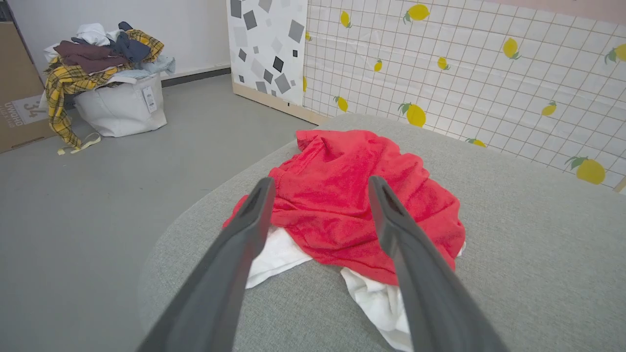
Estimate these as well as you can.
What is the depth value of the white laundry basket at (120, 103) (cm)?
Answer:
Approximately 101.4 cm
Which of point (329, 18) and the garment at (352, 195) is the camera farther from?
Answer:
Point (329, 18)
Tell me how far into the scene point (308, 339) sits, measured from the camera. In cm, please.
Answer:
Approximately 18.2 cm
depth from camera for point (297, 182)
In cm, please.
Answer:
Approximately 26.8 cm
Any idea how far the white laundry basket at (120, 103) is from the garment at (352, 195) (cm)?
Answer:
Approximately 118.1 cm
How far from the camera would you say point (433, 143) is (cm)?
Answer:
Approximately 44.4 cm
What's the camera depth reading for point (353, 237) (cm)?
Answer:
Approximately 22.8 cm
What is the distance between the camera and point (307, 101) (cm)?
Answer:
Approximately 127.4 cm
